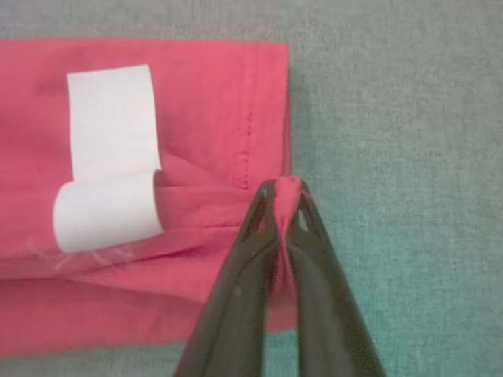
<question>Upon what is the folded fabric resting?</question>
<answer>The folded fabric is resting on a green, textured surface.</answer>
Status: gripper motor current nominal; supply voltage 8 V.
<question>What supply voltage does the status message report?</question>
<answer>8 V</answer>
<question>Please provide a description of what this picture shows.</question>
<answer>The picture shows a dark two-fingered gripper pinching the edge of a folded pinkish-red cloth with white strips on it, on a green textured surface.</answer>
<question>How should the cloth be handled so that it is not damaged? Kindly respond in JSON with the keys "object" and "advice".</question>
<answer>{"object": "cloth", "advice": "Grip the edge gently but securely, and move it slowly to avoid pulling or tearing the fabric."}</answer>
<question>Depth reading at the white label at (x=112, y=122) in meters? A rough figure will do.</question>
<answer>Looks like 0.10 meters.</answer>
